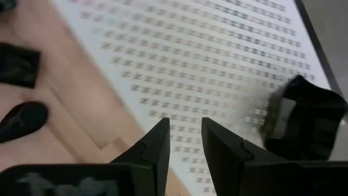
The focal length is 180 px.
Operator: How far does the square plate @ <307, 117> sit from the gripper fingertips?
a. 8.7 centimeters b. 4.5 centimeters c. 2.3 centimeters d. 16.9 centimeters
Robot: d
